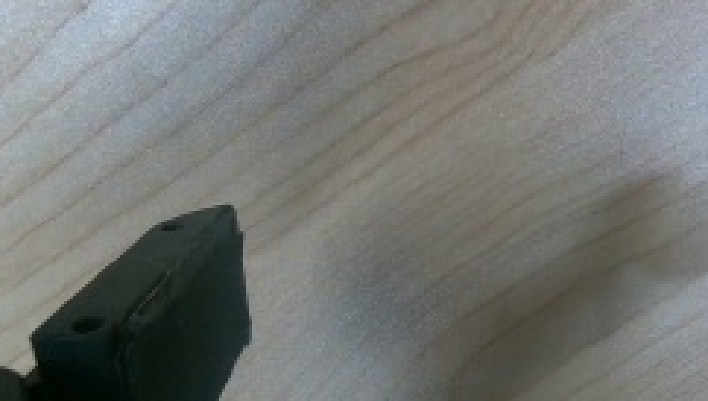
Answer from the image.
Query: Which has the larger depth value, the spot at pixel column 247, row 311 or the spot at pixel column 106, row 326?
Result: The spot at pixel column 247, row 311
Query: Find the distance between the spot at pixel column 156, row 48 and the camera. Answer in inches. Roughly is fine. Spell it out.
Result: Five inches
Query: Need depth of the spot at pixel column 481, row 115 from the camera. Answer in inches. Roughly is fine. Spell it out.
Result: Five inches
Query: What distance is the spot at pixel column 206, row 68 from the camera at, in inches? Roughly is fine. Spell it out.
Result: Five inches
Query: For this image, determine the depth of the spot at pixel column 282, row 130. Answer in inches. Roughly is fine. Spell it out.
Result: Five inches
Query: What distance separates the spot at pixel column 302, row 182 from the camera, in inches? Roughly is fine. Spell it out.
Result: Five inches
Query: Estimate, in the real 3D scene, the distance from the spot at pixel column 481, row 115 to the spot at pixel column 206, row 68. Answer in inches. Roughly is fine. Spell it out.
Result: Two inches
